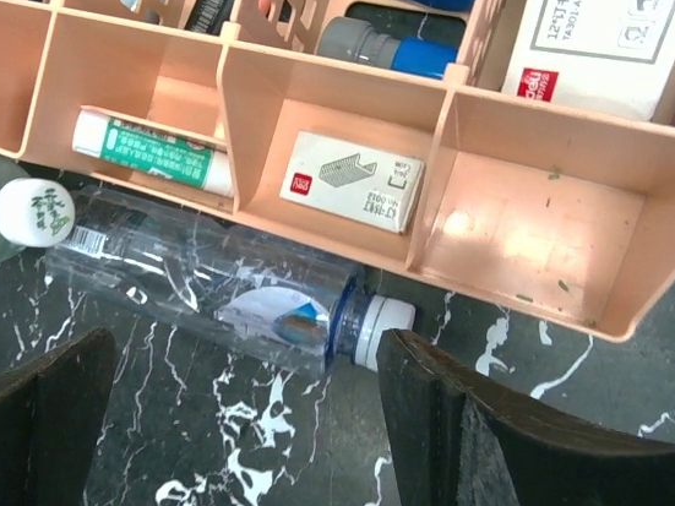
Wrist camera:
Prompt: If paper is unrolled rightward across the image from beyond both, which of the red label @ column 538, row 81 or the green label @ column 141, row 148 vanishes under it first?
Response: The green label

Prompt: Would turning the camera right swing it away from or toward the red label @ column 538, row 81?
Response: Toward

Prompt: Laying a cloth over one half of the frame, left or right, which half leaves the green label @ column 141, row 148 covered?
Response: Left

